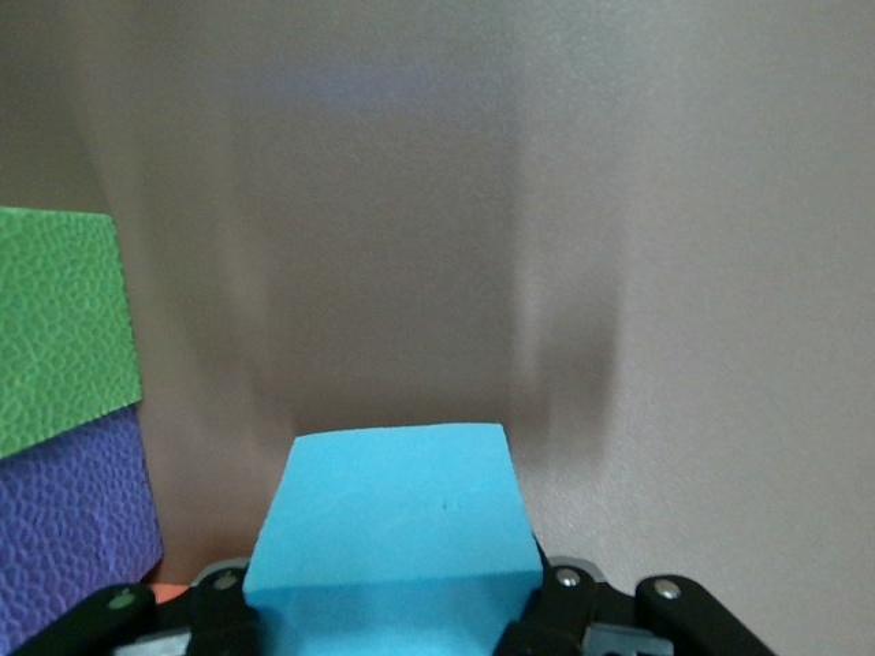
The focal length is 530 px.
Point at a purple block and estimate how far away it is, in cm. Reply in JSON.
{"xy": [77, 511], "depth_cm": 15.3}
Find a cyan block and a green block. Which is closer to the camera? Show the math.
Cyan block: pixel (397, 547), depth ≈ 11.0 cm
Green block: pixel (69, 356), depth ≈ 14.9 cm
Depths: 11.0 < 14.9
Closer: cyan block
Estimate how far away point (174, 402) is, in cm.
17.8
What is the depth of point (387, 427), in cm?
17.2
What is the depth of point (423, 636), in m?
0.104
